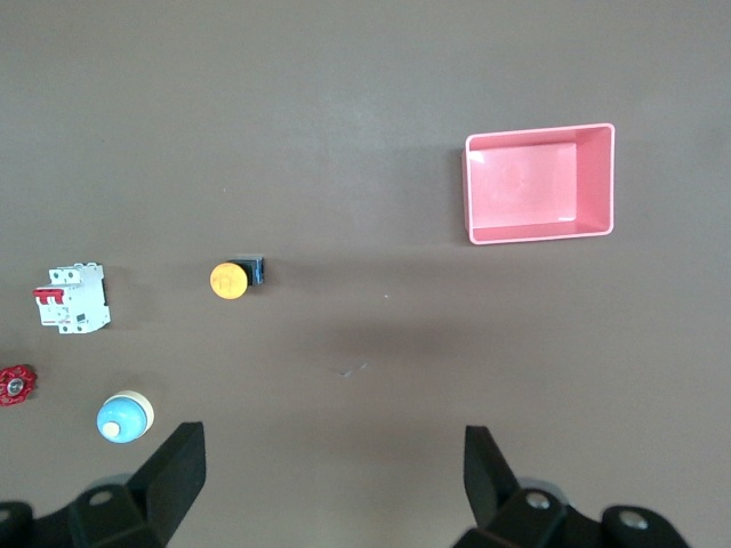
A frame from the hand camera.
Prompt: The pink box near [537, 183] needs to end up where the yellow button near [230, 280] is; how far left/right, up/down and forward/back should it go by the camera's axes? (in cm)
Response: 33.8 centimetres left, then 11.0 centimetres down, then 3.9 centimetres back

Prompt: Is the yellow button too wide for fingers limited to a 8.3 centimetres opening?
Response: no

